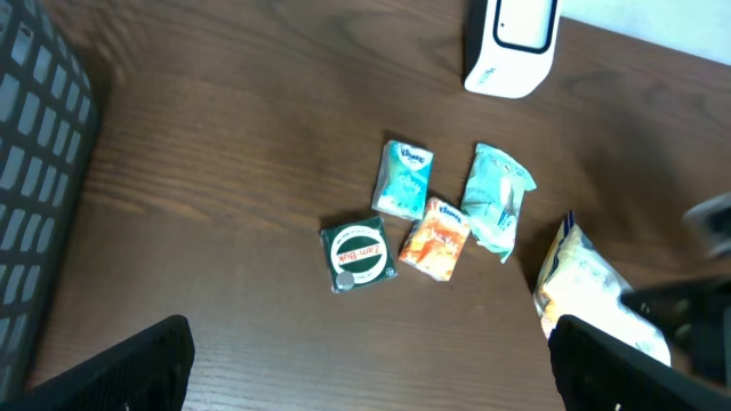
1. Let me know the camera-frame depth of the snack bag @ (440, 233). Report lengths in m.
0.377 m.
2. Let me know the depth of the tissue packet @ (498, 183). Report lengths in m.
0.399 m.
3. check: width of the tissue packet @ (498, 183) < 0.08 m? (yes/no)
Yes.
